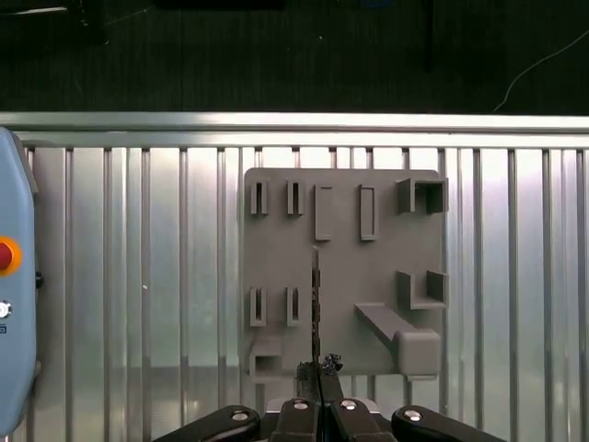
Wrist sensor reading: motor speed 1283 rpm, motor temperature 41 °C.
How far into the scene is the grey moulded plate at <359, 267>, counting from the camera? [cm] 38.3 cm.
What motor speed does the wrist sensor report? The wrist sensor reports a motor speed of 1283 rpm.
What distance is the surface at <94, 312> from the camera at? [cm] 37.8 cm.
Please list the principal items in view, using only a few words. Grey moulded plate, ribbed metal surface, blue device, gripper
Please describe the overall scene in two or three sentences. A grey moulded plate with several raised slots and brackets rests on a ribbed, shiny metal surface. Part of a blue device is visible at the left edge, and a dark gripper extends into view from the bottom. The area beyond the metal surface is dark.
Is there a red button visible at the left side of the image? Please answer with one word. Yes
